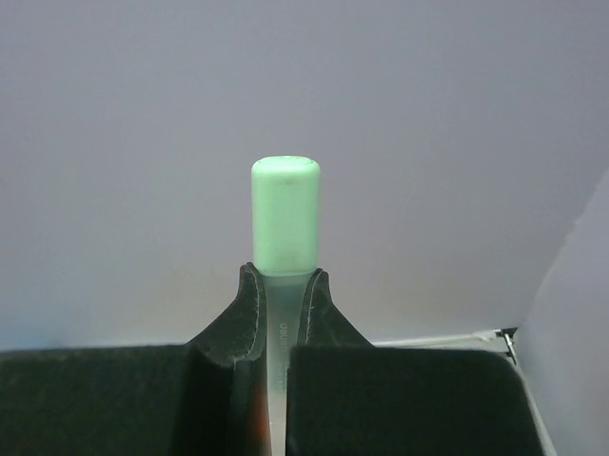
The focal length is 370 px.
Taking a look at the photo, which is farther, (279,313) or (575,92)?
(575,92)

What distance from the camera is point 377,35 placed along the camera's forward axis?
0.808 ft

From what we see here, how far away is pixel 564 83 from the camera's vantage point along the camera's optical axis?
0.878 ft

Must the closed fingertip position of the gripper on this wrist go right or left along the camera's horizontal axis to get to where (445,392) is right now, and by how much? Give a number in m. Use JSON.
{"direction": "right", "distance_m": 0.018}

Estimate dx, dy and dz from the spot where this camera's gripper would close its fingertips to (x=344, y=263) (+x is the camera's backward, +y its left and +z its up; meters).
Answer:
(-0.260, -0.047, -0.017)

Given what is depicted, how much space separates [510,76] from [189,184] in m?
0.27

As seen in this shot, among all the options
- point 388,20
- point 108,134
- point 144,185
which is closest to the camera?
point 388,20

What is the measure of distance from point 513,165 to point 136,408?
35.3cm

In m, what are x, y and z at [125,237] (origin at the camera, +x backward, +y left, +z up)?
(-0.381, 0.187, -0.007)

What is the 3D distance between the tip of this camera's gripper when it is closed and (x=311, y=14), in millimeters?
181

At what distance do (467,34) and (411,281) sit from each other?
0.874 ft

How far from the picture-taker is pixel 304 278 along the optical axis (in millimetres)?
130

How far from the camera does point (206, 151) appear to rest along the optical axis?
0.31 meters

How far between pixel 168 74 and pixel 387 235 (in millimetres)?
243

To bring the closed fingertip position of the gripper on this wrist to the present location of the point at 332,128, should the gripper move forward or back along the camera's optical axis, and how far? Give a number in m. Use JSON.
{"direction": "forward", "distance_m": 0.146}

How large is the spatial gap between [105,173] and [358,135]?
222 mm

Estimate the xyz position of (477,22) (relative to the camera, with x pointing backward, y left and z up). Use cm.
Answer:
(-24.0, -11.1, 13.5)

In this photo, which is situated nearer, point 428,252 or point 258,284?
point 258,284

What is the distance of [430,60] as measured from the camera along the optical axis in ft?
0.84

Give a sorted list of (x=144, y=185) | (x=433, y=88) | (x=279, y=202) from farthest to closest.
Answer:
(x=144, y=185)
(x=433, y=88)
(x=279, y=202)

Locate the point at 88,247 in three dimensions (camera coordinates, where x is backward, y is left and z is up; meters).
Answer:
(-0.392, 0.232, -0.019)

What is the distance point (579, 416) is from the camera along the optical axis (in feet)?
1.28

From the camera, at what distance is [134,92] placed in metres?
0.27

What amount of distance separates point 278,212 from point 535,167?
0.949 ft

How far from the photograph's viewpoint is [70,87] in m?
0.27

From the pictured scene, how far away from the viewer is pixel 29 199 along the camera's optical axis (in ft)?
1.14
